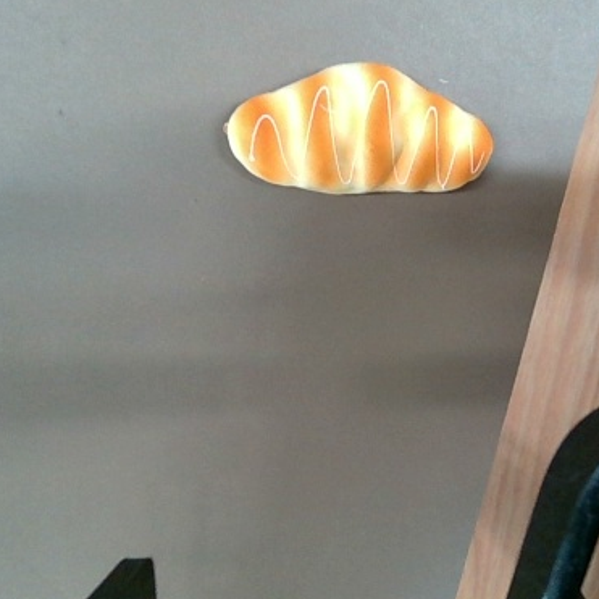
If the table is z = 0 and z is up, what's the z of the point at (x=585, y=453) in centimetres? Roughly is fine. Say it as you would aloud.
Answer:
Twenty-six centimetres.
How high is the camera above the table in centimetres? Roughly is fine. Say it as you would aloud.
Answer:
Thirty-five centimetres.
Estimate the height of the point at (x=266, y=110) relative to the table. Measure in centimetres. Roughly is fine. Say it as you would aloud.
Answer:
Three centimetres.
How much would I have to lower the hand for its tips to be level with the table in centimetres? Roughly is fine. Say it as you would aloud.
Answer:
Twenty-one centimetres.
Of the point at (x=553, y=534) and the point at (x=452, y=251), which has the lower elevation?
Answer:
The point at (x=452, y=251).
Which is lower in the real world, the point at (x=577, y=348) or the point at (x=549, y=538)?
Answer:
The point at (x=577, y=348).
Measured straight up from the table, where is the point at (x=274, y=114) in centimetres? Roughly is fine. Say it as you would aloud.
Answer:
Three centimetres.
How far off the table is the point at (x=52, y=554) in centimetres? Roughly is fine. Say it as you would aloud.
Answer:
Zero centimetres.
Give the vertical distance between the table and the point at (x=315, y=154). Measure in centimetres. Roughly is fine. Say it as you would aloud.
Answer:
Four centimetres.
